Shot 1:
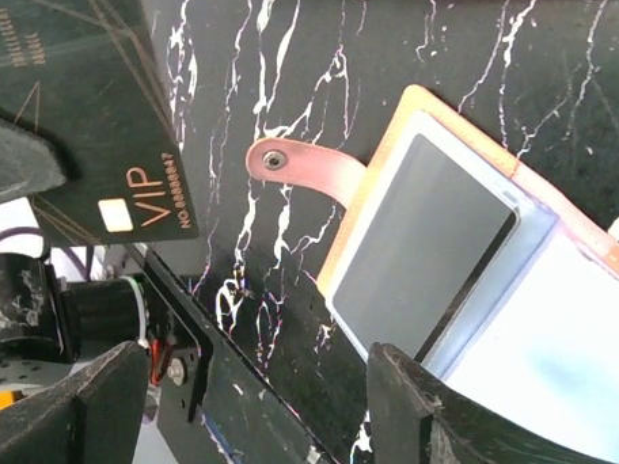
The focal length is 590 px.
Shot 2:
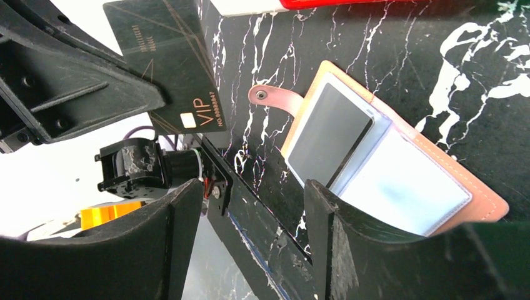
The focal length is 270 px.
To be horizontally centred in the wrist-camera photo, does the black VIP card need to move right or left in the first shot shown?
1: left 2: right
2
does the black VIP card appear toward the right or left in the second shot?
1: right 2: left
2
